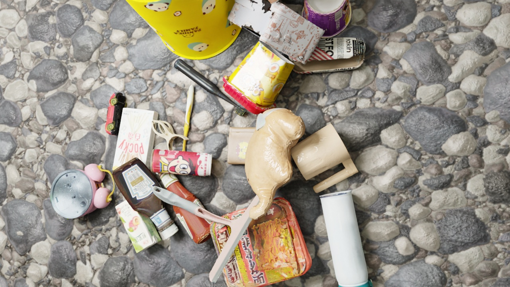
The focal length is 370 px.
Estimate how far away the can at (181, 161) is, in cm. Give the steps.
Endpoints: (151, 160), (211, 165)
Real span ≈ 13.7 cm
Span in pixels = sqrt((211 - 151)^2 + (165 - 160)^2) = 60 px
Distance = focal length * real span / span in pixels = 370 * 13.7 / 60 = 84.5 cm
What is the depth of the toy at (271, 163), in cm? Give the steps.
Endpoints: (284, 108), (253, 219)
Real span ≈ 23.3 cm
Span in pixels = sqrt((284 - 253)^2 + (219 - 108)^2) = 115 px
Distance = focal length * real span / span in pixels = 370 * 23.3 / 115 = 75.0 cm
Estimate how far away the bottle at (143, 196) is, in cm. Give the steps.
Endpoints: (124, 163), (172, 235)
Real span ≈ 19.7 cm
Span in pixels = sqrt((172 - 124)^2 + (235 - 163)^2) = 87 px
Distance = focal length * real span / span in pixels = 370 * 19.7 / 87 = 83.8 cm
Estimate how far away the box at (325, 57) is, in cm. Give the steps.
Endpoints: (294, 62), (364, 57)
Real span ≈ 15.4 cm
Span in pixels = sqrt((364 - 294)^2 + (62 - 57)^2) = 70 px
Distance = focal length * real span / span in pixels = 370 * 15.4 / 70 = 81.4 cm
